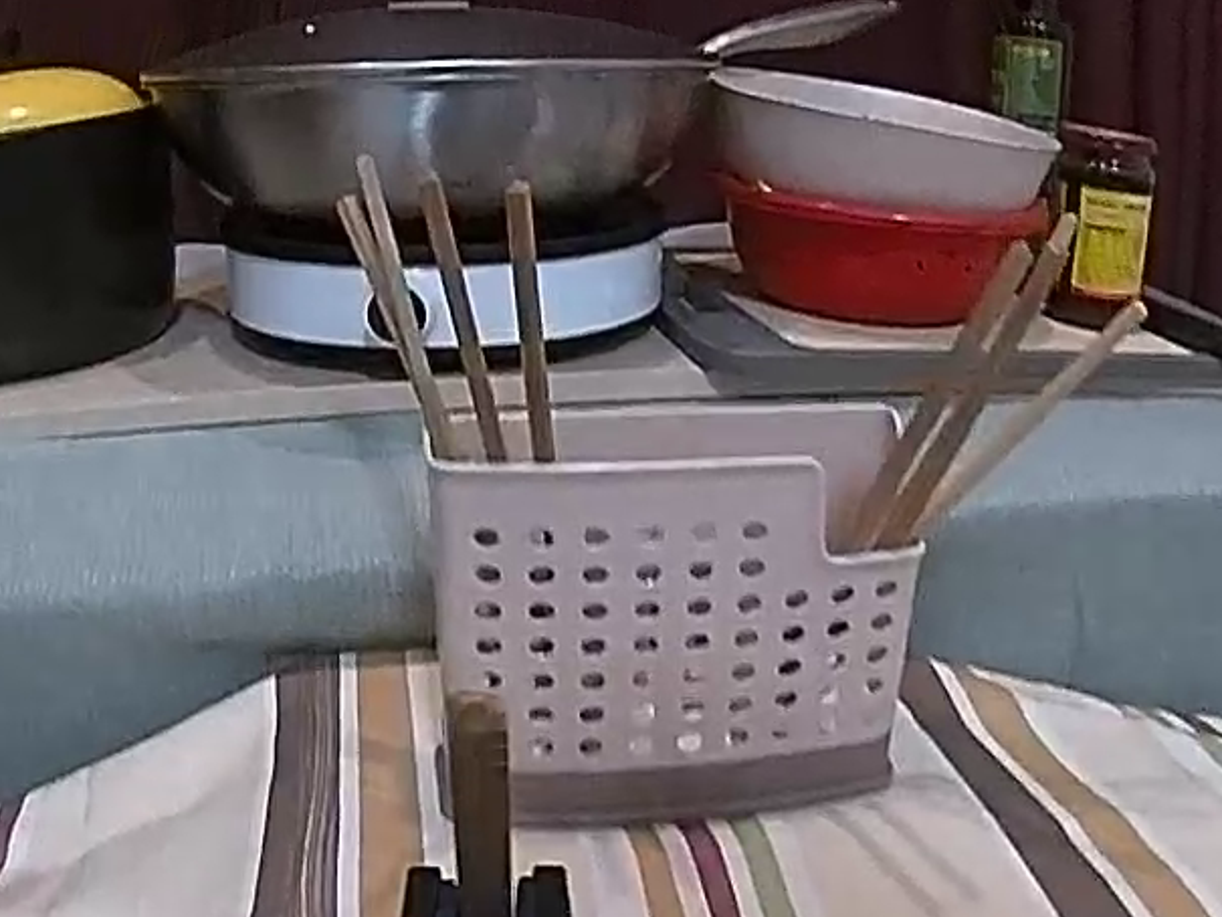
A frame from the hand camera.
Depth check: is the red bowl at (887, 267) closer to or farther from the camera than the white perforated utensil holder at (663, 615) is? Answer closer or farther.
Farther
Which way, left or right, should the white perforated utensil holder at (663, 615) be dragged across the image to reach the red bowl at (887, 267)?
Right
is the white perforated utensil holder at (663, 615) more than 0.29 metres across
Nope
